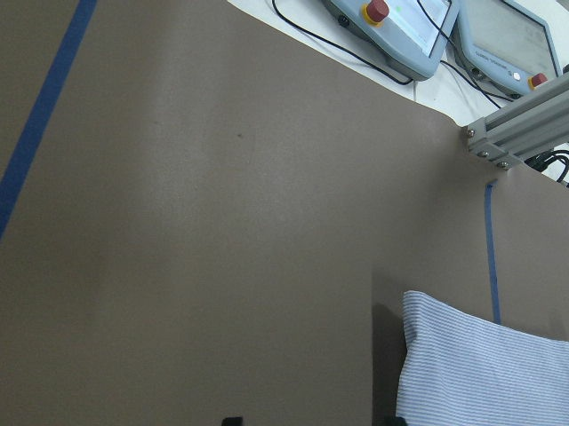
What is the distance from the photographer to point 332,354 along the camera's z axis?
0.941 feet

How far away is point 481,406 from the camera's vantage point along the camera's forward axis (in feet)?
1.106

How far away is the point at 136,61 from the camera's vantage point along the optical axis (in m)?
0.280

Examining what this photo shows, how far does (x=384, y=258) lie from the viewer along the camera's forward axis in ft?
1.108

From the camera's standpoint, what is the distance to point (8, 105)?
9.13 inches

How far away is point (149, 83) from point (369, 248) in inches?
8.03

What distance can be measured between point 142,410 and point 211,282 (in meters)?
0.079

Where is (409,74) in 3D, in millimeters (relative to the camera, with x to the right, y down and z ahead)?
(178, -203, 591)

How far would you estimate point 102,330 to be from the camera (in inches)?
8.72

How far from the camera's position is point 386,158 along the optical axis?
37.5 centimetres

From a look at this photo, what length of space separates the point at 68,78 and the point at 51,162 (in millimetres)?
58

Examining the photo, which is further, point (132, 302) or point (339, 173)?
point (339, 173)

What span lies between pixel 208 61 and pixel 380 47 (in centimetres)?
33.5

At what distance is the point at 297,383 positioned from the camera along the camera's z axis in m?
0.267

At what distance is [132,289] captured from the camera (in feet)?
0.772

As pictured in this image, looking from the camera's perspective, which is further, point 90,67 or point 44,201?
point 90,67

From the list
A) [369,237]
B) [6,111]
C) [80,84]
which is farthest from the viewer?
[369,237]

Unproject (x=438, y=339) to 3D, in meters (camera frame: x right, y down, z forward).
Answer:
(0.123, 0.099, 0.331)

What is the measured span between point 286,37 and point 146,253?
22.6 centimetres

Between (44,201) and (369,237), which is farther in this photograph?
(369,237)

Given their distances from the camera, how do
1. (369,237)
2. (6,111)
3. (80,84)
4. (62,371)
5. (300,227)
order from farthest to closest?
(369,237)
(300,227)
(80,84)
(6,111)
(62,371)

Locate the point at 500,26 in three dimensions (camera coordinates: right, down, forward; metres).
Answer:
(0.392, -0.344, 0.747)

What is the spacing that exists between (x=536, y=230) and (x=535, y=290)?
7.5 centimetres
